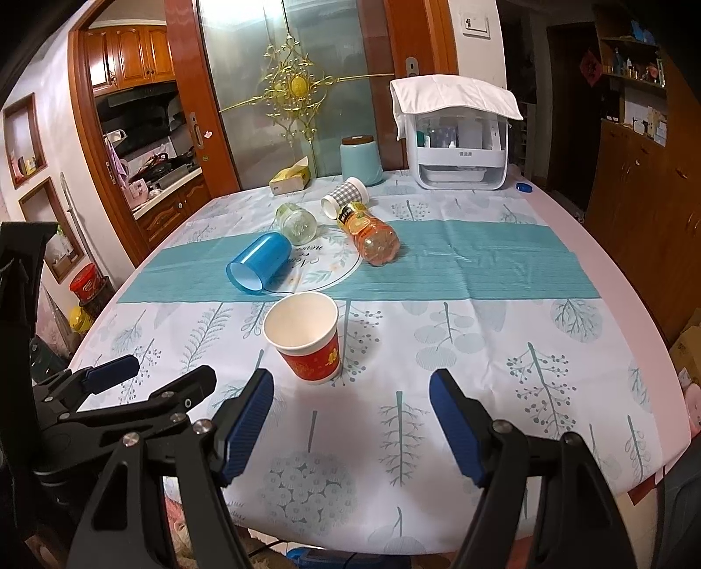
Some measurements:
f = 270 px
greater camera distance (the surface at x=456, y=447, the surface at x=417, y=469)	The surface at x=417, y=469
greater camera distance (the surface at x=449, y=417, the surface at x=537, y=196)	The surface at x=537, y=196
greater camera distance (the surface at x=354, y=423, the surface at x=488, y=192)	The surface at x=488, y=192
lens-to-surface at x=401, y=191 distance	62.5 cm
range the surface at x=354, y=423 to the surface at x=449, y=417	16.3 cm
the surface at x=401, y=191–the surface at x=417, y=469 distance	60.7 cm
